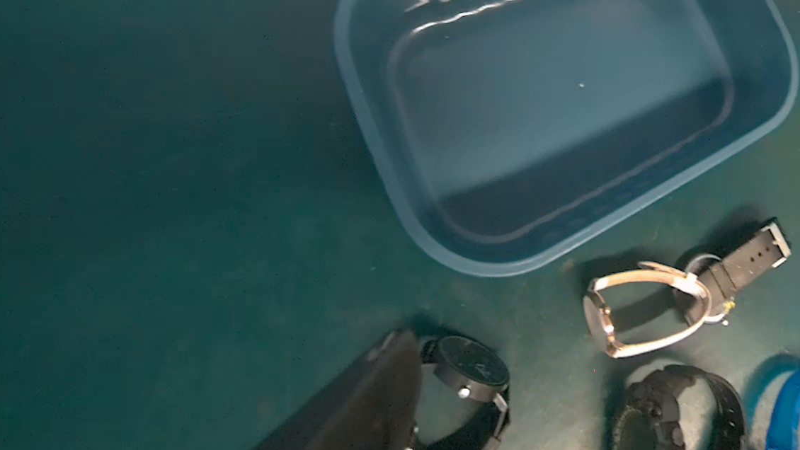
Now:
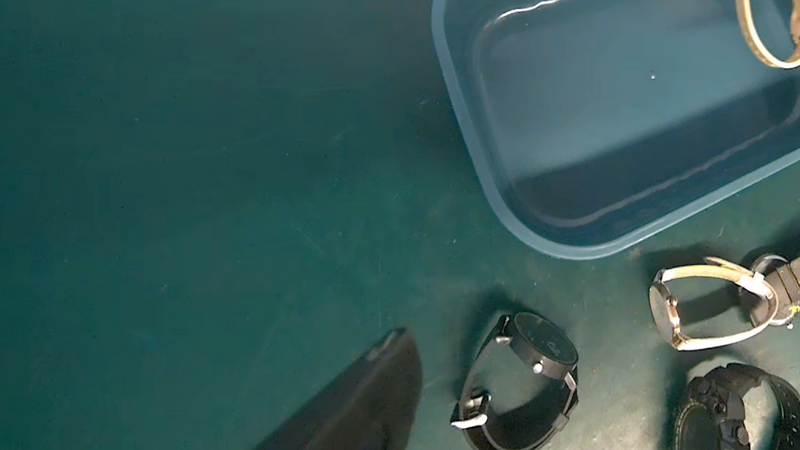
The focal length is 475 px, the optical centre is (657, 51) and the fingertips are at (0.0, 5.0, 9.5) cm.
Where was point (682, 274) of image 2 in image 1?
[615, 282]
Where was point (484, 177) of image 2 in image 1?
[398, 201]
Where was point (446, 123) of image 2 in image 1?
[356, 145]
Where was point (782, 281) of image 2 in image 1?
[715, 279]
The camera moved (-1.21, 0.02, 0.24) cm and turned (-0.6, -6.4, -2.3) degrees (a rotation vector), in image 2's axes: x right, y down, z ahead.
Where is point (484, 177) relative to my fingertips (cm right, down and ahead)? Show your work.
Same point in image 1: (398, 201)
Lens distortion: small
With the camera's turn undone = (398, 201) rotated by (0.6, 6.4, 2.3) degrees = (459, 179)
Parallax in x = 459 - 484 = -25 px
Pixels from centre = 459 - 657 = -198 px
Depth = (focal length · move right - pixels from centre · move ahead) / parallax = (475 · (-1.21) - (-198) · 0.24) / (-25) = (-574.75 - (-47.52)) / (-25) = -527.23 / (-25) = 21.1 cm
Right of the camera ≈ -7.7 cm
Down from the camera ≈ 5.2 cm
Offset = (right, down, depth) - fingertips = (-7.7, 5.2, 21.1) - (0.0, 5.0, 9.5) = (-7.7, 0.2, 11.6) cm
Between the fingers? no
